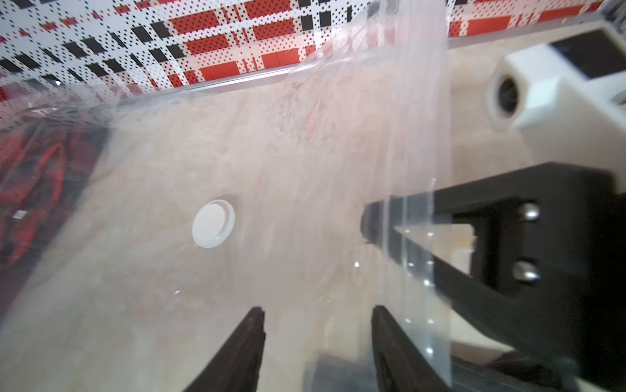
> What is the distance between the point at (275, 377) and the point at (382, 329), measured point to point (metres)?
0.18 metres
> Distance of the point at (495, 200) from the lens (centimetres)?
9 centimetres
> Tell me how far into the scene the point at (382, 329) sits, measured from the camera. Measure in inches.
3 inches
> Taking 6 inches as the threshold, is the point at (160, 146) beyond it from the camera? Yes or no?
yes
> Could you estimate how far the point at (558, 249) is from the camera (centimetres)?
7 centimetres
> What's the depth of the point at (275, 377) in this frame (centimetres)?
20 centimetres
